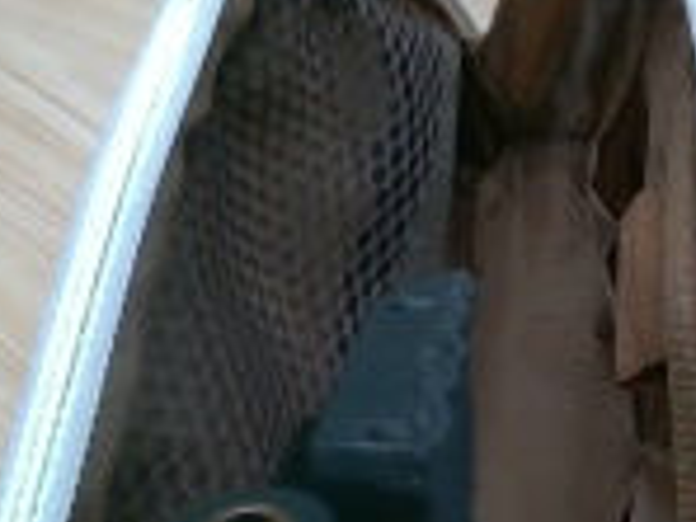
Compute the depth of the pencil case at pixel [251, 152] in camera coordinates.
17.4 centimetres.
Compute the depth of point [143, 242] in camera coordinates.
13.3 centimetres.
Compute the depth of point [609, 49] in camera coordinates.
20.4 centimetres.
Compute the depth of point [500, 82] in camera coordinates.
22.0 centimetres.
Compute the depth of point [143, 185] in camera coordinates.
13.4 centimetres.
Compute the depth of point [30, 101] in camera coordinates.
30.4 centimetres.
